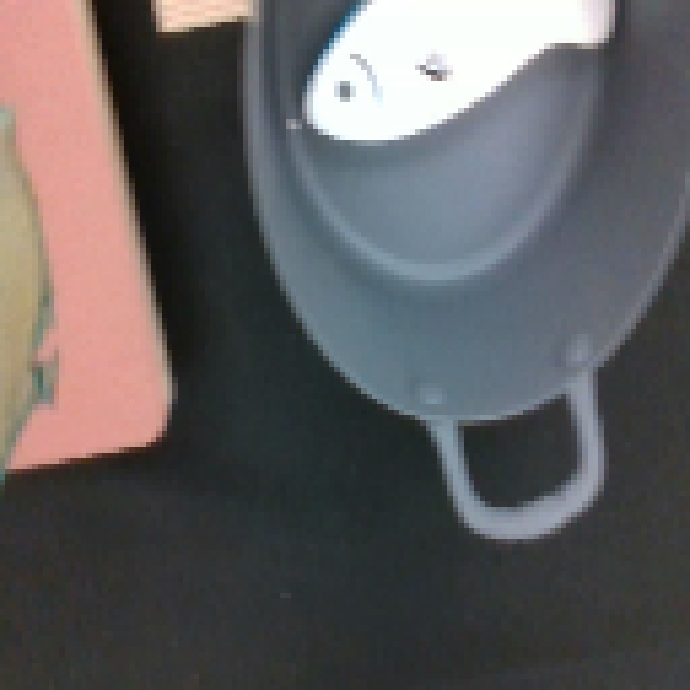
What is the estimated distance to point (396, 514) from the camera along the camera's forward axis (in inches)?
10.45

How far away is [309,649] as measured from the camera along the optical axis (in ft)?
0.936

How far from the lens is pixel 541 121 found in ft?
0.709

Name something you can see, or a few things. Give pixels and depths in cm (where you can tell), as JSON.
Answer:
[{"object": "white utensil", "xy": [433, 67]}, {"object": "pot", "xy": [460, 245], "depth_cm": 22.6}]

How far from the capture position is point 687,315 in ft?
0.786

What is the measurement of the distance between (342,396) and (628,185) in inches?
4.41

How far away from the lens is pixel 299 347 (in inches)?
9.64

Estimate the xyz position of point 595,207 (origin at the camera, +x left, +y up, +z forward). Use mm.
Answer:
(-80, 34, 210)

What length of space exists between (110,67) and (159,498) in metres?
0.124

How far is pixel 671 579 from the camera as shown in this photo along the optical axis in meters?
0.274

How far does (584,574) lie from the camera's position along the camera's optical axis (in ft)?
0.897

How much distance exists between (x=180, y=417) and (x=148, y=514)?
1.44 inches

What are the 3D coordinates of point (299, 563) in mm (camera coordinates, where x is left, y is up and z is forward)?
(19, -66, 272)

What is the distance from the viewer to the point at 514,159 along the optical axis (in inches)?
8.64

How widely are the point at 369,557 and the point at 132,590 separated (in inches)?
3.93
